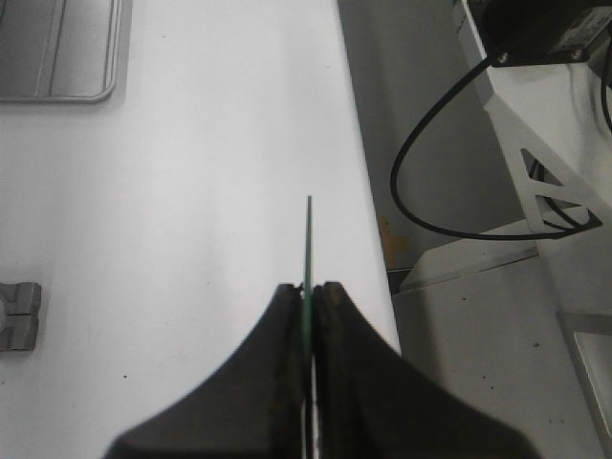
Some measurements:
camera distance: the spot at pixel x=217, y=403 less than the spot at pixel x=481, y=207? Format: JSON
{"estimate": true}
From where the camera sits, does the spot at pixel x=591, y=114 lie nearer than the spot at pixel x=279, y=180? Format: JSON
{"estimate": false}
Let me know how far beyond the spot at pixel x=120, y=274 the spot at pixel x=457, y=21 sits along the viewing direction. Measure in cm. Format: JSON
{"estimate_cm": 13.2}
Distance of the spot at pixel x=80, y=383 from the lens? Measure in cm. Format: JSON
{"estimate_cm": 26.0}
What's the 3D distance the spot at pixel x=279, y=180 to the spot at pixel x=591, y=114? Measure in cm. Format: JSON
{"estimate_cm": 27.3}
